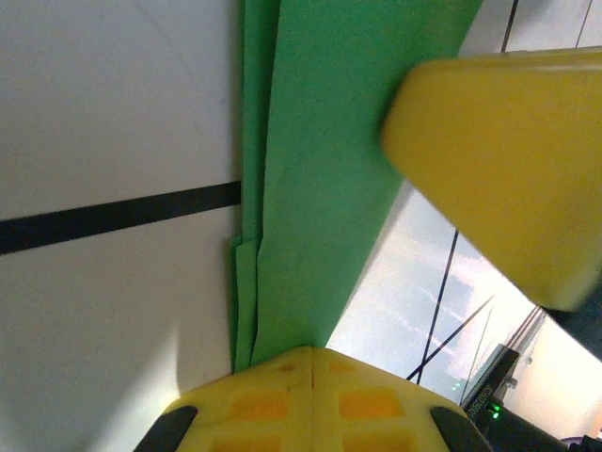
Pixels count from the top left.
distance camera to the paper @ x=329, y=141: 0.06 m
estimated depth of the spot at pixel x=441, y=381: 0.21 m
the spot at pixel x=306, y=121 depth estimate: 0.06 m
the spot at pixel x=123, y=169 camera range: 0.05 m
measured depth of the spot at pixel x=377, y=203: 0.08 m
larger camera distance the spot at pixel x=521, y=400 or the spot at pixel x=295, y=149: the spot at pixel x=521, y=400
